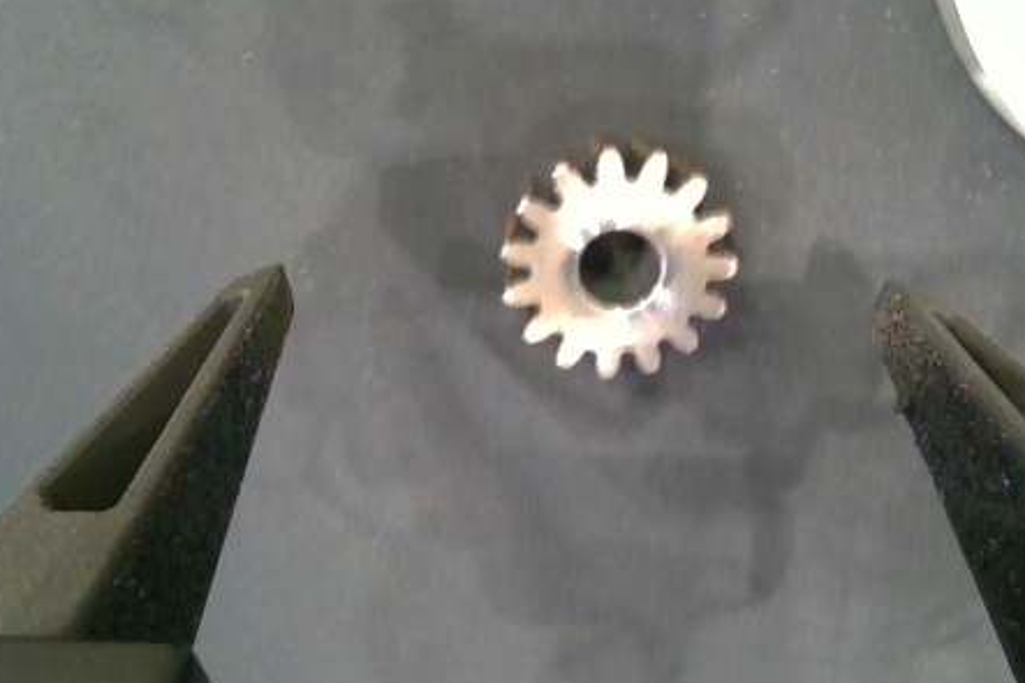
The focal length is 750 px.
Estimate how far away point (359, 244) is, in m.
0.160
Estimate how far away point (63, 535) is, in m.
0.072
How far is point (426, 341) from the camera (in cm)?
16.8
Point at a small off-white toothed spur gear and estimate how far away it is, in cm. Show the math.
Location: (609, 253)
Opposite edges: (533, 193), (690, 319)
Size in the image = sqrt((690 - 533)^2 + (319 - 193)^2) = 201 px
True size ≈ 3.7 cm
Depth = focal length * true size / size in the image = 750 * 3.7 / 201 = 13.8 cm
